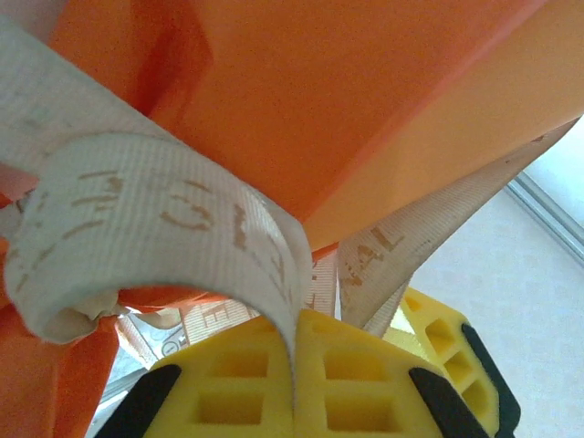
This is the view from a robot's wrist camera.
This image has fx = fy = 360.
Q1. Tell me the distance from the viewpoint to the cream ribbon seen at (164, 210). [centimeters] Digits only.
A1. 5.2

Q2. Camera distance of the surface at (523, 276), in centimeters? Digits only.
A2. 64.1

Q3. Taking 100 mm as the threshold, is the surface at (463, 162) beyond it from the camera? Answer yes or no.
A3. no

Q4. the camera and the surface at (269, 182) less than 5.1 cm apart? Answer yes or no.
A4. no

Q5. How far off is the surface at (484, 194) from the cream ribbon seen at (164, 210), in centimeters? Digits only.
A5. 8.9

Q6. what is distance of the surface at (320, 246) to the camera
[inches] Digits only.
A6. 3.6

